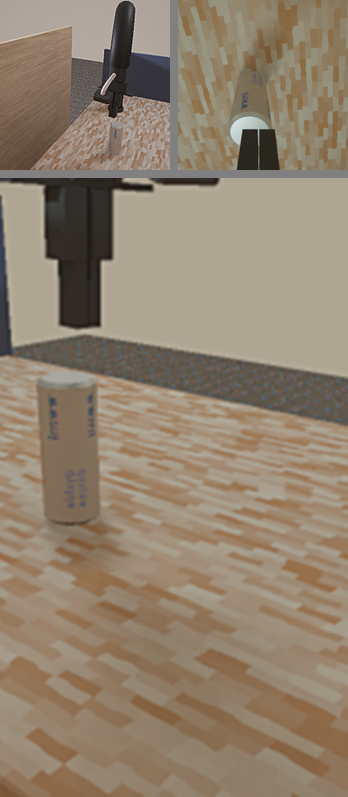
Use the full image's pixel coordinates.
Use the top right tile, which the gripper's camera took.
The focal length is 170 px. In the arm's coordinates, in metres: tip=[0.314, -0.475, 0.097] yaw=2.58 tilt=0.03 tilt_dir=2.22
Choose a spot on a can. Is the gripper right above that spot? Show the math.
Can: at (249, 106)
Going straight down, the gripper lands at: (256, 65)
Error right in the image ≈ -0.010 m
Error up in the image ≈ -0.008 m
Image right, in the arm's axes = (cos(yaw), sin(yaw)) = (cos(2.58), sin(2.58)) = (-0.846, 0.533)
Image up, in the arm's axes = (-sin(yaw), cos(yaw)) = (-0.533, -0.846)
Move = error right × image right + error up × image up = -0.010 × (-0.846, 0.533) + (-0.008) × (-0.533, -0.846) = (0.013, 0.001) m
New position = tip + move = (0.314, -0.475) + (0.013, 0.001) = (0.327, -0.474) m
Length of the move = √(0.013² + 0.001²) = 0.013 m
Lined up (within 0.02 m)? 0.013 < 0.02, so yes
